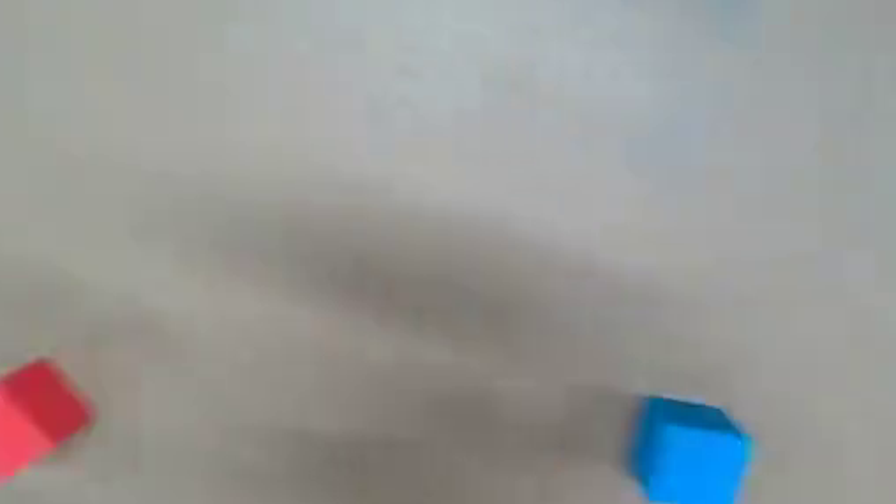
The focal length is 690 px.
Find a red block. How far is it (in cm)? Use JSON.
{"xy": [16, 420], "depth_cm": 27.0}
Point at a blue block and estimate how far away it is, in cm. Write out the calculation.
Location: (688, 455)
Edge pixels: (624, 443), (749, 466)
Size in pixels = √((749 − 624)² + (466 − 443)²) = 127 px
Physical size ≈ 5.4 cm
Distance = focal length × physical size ÷ size in pixels = 690 × 5.4 ÷ 127 = 29.3 cm
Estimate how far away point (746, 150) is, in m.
0.27
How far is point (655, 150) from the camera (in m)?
0.27
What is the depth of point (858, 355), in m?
0.30
